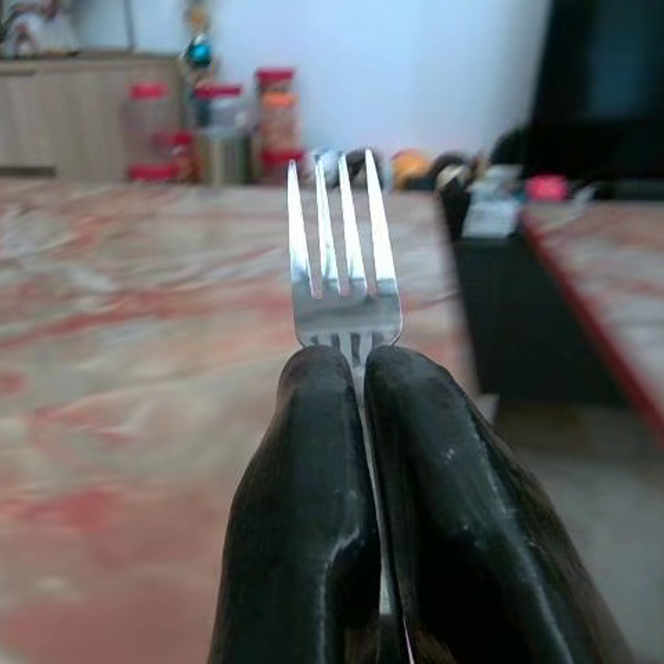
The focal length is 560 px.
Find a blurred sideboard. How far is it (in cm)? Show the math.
Location: (8, 112)
Endpoints: (17, 60), (17, 170)
Size in the image = 170 - 60 = 110 px
Physical size ≈ 18.5 cm
Distance from the camera = focal length * physical size / size in the image = 560 * 18.5 / 110 = 94.2 cm
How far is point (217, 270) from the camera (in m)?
0.488
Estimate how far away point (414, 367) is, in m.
0.083
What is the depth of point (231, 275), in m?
0.478
